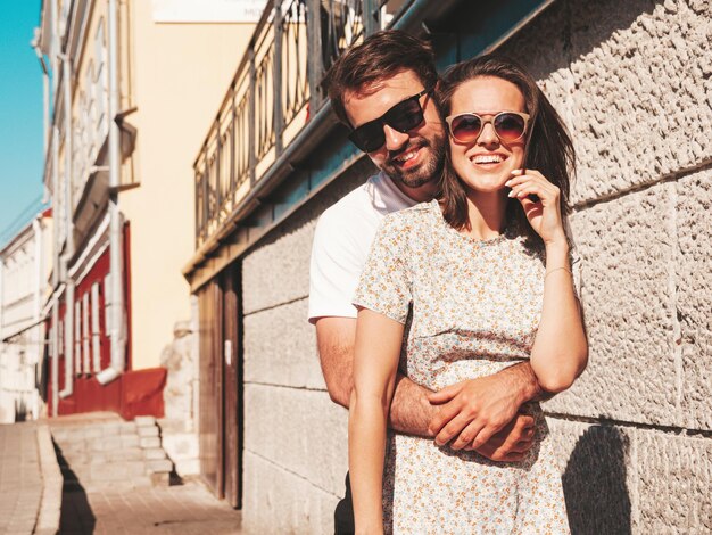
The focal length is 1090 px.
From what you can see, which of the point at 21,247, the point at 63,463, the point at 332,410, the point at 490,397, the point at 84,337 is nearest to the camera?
the point at 490,397

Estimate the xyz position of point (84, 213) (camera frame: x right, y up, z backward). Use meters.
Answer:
(-5.92, 1.18, -23.84)

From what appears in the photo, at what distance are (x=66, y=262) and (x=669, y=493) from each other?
22.4 metres

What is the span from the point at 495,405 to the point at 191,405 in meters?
13.5

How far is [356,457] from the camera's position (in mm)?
2195

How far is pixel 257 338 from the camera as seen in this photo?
880 centimetres

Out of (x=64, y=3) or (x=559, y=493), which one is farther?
(x=64, y=3)

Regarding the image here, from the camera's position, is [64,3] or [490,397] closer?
[490,397]

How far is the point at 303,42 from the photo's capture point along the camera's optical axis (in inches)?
517

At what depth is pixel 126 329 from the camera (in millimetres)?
17031

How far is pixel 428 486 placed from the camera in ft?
7.22

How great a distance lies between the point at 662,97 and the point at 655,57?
109mm

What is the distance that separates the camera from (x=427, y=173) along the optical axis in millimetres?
2697

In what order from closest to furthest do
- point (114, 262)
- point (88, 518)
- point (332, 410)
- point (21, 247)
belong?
1. point (332, 410)
2. point (88, 518)
3. point (114, 262)
4. point (21, 247)

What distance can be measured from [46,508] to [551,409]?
284 inches

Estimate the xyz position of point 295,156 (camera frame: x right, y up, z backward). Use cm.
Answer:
(-37, 67, -662)

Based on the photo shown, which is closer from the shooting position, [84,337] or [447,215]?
[447,215]

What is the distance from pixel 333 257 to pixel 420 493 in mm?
770

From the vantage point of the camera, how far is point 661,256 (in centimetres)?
282

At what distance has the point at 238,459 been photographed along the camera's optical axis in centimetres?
1104

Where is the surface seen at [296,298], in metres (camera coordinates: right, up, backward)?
(-0.39, -0.20, -7.11)

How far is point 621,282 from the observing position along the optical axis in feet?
9.92

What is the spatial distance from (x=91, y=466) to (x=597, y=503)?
12177 millimetres
